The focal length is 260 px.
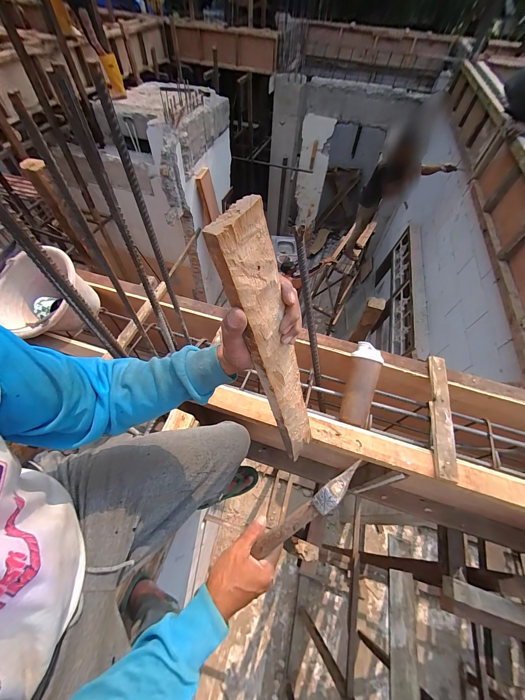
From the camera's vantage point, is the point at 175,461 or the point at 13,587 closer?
the point at 13,587

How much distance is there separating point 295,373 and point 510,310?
5.617ft

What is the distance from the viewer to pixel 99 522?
43.3 cm

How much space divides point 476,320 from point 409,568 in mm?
1518

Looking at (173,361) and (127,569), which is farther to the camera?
(127,569)

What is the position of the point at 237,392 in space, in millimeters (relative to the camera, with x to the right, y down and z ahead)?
(-66, 111, 685)

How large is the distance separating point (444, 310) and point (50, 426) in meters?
2.599

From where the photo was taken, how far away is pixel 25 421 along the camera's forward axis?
307mm

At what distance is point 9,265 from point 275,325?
0.883m

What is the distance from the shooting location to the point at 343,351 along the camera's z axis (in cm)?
76.3

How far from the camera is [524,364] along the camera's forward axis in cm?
123.3

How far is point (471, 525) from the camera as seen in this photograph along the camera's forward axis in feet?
2.823

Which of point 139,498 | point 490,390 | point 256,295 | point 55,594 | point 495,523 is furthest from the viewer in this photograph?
point 495,523

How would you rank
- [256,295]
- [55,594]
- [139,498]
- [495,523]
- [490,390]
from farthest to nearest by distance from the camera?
[495,523] → [490,390] → [139,498] → [55,594] → [256,295]

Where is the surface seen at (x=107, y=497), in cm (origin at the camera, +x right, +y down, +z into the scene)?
(-26.5, 25.1, 44.8)

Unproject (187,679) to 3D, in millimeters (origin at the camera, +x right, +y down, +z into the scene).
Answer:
(-83, 361, 291)

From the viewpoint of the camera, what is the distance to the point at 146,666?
11.41 inches

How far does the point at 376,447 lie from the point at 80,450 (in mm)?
629

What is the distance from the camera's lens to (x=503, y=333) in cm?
150.1

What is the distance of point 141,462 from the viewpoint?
0.489m

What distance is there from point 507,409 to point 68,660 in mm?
1046

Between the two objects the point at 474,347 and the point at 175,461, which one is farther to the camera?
the point at 474,347

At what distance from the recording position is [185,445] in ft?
1.749
